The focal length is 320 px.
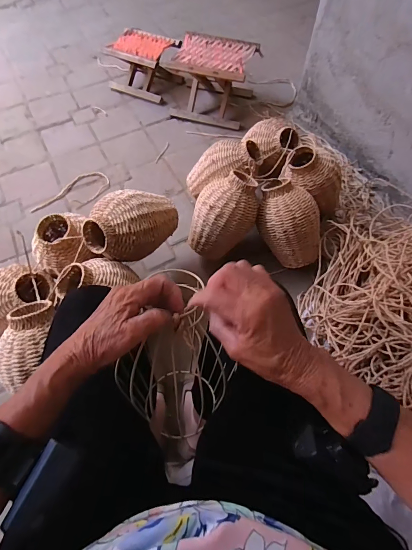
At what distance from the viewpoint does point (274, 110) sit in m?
1.444

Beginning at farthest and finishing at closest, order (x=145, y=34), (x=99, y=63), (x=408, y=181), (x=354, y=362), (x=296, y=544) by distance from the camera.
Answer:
1. (x=99, y=63)
2. (x=145, y=34)
3. (x=408, y=181)
4. (x=354, y=362)
5. (x=296, y=544)

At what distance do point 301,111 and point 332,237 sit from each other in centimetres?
70.9

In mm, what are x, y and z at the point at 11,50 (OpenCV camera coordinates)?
(-1056, -1228, 1693)

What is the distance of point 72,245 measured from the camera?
0.784 meters

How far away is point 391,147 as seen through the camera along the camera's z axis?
3.555ft

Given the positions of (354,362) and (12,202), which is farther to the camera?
(12,202)

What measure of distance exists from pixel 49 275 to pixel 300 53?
167.8cm

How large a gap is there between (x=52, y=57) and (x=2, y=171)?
85.1 centimetres

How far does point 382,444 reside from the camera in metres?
0.285

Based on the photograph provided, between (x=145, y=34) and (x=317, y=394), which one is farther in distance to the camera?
(x=145, y=34)

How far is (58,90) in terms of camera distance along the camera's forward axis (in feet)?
4.992

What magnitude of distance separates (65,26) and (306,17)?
1.400 metres

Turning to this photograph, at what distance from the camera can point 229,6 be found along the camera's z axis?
1.945 meters

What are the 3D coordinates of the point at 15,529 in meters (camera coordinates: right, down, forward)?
(-0.146, 0.195, 0.259)

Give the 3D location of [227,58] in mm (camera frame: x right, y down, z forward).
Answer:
(87, -873, 1244)

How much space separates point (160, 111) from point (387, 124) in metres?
0.930

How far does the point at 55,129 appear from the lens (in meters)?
1.408

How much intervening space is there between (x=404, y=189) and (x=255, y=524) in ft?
3.845

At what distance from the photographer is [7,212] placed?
115.8cm

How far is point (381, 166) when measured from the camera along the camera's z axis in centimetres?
116.0

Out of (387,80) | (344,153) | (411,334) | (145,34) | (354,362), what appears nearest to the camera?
(411,334)
